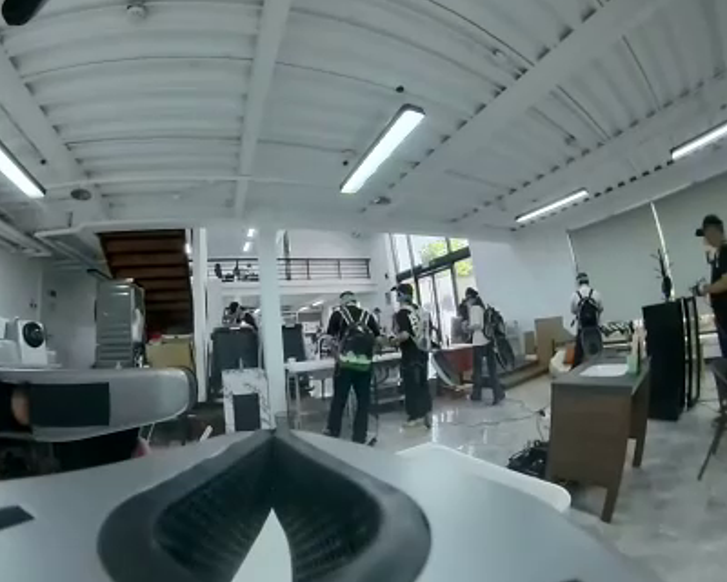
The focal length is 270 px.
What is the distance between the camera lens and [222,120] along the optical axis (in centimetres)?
175.8

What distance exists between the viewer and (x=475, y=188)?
3.73 meters

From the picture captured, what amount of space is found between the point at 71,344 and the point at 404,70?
19.071 ft

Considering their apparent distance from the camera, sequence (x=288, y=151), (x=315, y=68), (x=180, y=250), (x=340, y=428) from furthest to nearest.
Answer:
1. (x=180, y=250)
2. (x=340, y=428)
3. (x=288, y=151)
4. (x=315, y=68)

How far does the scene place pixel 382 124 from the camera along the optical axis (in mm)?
2258

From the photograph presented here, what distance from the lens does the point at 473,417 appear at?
3199 millimetres

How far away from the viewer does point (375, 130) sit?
2.31 m

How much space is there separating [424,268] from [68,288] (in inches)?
271.92

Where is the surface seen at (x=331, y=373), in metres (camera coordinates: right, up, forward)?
(-0.352, -0.991, 3.206)

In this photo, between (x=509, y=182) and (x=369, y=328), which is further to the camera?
(x=509, y=182)

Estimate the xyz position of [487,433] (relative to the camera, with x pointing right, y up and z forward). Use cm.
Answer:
(132.6, -140.4, 265.3)

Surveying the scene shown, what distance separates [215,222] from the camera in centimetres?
290.6

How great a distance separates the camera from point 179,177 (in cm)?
196.7

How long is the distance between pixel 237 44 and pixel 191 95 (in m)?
0.53

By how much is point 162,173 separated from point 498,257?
5.80 meters

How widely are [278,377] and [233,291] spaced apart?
2.39 meters

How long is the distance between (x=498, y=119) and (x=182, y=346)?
3828 mm

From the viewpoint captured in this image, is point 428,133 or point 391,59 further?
point 428,133

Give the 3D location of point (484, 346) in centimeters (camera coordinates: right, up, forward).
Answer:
(174.0, -76.6, 395.3)

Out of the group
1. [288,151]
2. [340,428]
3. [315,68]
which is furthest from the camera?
[340,428]

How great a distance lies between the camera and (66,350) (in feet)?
8.86

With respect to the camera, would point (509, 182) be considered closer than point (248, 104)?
No

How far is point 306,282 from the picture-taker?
5272 millimetres
